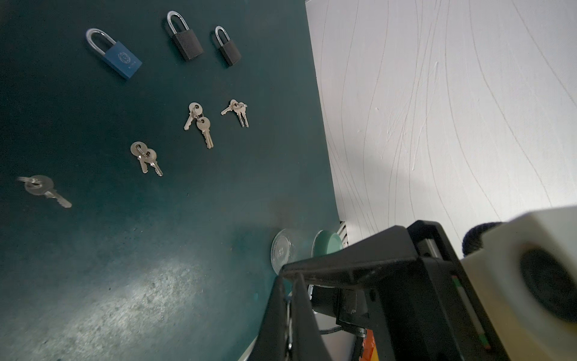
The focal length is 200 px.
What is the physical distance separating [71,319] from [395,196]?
0.69m

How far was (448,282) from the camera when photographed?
0.11m

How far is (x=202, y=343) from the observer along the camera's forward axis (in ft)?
0.82

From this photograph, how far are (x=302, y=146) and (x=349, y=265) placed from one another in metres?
0.41

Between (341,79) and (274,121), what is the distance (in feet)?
1.18

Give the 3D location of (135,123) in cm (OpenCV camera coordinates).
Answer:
(-15.6, -4.9, 21.2)

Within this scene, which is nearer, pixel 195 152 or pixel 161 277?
pixel 161 277

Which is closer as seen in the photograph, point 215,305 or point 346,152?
point 215,305

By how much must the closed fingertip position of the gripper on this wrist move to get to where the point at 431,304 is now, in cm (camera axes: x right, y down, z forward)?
(7.7, 1.3, 1.1)

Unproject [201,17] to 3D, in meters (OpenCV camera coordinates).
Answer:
(-0.121, -0.211, 0.295)

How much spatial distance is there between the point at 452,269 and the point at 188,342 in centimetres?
27.5

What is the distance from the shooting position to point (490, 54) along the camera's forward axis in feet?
1.55

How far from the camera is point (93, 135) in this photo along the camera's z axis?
0.602ft

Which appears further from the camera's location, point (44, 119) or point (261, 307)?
point (261, 307)

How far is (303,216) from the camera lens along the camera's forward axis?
19.01 inches

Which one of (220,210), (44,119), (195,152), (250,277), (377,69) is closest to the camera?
(44,119)

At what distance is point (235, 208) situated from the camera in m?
0.31

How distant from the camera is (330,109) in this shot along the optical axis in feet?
2.26

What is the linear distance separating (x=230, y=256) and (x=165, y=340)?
10.8 cm

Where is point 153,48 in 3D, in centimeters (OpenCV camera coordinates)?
(-15.2, -13.4, 23.3)

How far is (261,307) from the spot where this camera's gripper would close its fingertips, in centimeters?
29.6

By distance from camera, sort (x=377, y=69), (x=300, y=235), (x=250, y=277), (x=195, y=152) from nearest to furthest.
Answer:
1. (x=195, y=152)
2. (x=250, y=277)
3. (x=300, y=235)
4. (x=377, y=69)

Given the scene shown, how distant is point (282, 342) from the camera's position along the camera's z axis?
0.06 meters

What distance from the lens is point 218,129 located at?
0.983 ft

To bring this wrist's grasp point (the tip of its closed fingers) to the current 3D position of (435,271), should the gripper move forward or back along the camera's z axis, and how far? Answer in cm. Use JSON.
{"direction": "forward", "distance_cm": 1.7}

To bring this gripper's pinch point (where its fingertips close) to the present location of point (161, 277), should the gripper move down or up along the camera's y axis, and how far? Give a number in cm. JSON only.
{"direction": "down", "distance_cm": 5.5}

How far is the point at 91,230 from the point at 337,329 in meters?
0.42
